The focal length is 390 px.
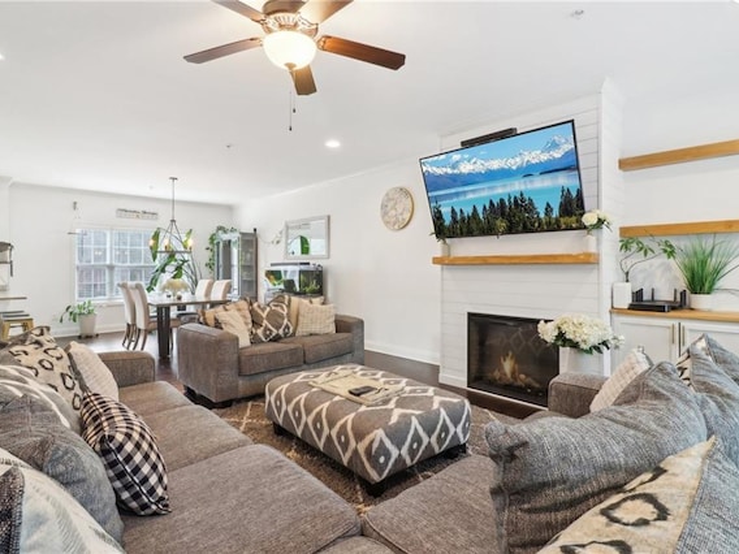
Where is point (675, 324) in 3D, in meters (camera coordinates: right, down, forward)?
(2.26, 0.35, 2.93)

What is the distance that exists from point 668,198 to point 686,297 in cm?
83

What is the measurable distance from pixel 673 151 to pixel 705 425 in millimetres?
3143

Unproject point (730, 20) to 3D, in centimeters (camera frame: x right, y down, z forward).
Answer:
(208, -148, 229)

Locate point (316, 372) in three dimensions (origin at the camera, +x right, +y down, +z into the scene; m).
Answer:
(-0.40, 0.72, 2.92)

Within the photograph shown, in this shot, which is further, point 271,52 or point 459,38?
point 459,38

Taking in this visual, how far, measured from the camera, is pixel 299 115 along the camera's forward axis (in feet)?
11.8

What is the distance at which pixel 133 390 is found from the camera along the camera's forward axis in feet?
7.81

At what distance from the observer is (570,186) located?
314cm

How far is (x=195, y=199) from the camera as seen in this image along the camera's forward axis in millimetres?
7802

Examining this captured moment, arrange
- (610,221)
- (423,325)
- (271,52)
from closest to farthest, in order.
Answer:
1. (271,52)
2. (610,221)
3. (423,325)

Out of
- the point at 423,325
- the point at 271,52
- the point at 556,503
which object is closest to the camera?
the point at 556,503

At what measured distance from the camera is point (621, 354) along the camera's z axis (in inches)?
127

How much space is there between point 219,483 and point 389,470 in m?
0.95

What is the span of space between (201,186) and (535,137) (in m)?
5.38

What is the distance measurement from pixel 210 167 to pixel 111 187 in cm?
260

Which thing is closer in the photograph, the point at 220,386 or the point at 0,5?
the point at 0,5

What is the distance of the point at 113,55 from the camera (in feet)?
8.30

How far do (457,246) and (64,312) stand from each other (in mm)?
6792

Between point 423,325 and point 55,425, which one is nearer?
point 55,425

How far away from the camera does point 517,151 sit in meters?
3.28

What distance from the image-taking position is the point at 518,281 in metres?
3.61

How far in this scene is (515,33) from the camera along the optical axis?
7.80 ft
